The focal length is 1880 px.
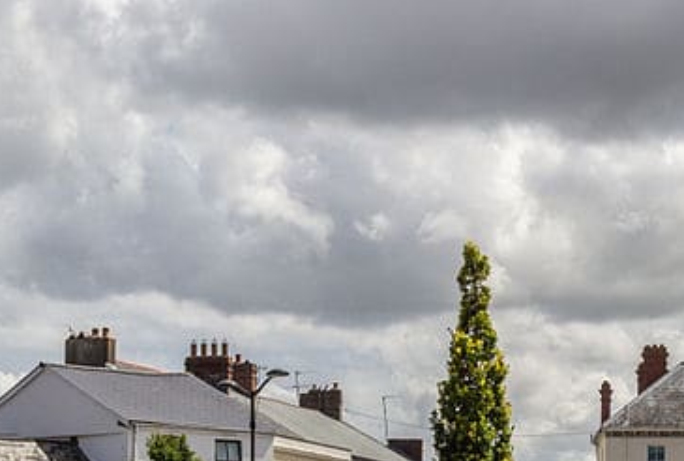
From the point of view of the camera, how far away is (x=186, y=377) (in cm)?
6379

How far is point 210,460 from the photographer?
2414 inches

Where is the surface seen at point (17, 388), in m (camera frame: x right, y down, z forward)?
(-10.76, 5.27, 62.98)

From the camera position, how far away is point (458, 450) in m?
35.0

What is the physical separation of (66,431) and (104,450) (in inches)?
75.6

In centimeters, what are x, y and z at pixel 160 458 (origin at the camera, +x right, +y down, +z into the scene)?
(-521, 653, 5404)

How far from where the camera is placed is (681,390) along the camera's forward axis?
78192 mm

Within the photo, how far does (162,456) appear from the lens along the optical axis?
5398cm

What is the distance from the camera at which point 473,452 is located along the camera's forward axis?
34.9 m

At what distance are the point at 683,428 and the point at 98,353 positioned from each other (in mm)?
25264

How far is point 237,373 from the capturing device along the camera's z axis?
219 ft

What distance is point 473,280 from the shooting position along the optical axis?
1401 inches

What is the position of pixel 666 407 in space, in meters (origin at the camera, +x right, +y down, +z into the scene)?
(13.45, 7.33, 77.38)

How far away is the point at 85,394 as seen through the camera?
60410mm
